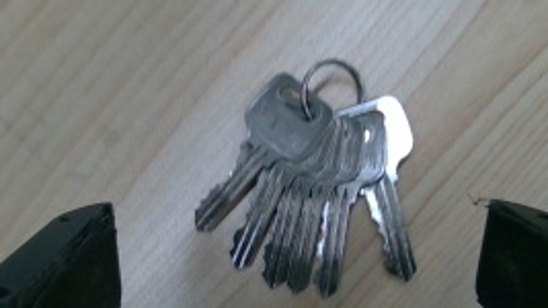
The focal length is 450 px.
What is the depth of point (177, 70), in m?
0.140
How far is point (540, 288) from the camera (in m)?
0.079
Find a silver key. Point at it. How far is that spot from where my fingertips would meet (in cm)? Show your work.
Where the fingertips would meet: pixel (290, 228), depth ≈ 11.4 cm
Silver key: pixel (284, 134), depth ≈ 13.1 cm
Ahead = object depth − fingertip depth = 13.1 − 11.4 = 1.7 cm
Right of the fingertips ≈ 0.0 cm
Down from the fingertips ≈ -2.7 cm
Distance = √(ahead² + right² + down²) = √(1.7² + 0.0² + (-2.7)²) = 3.2 cm
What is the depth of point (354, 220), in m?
0.129
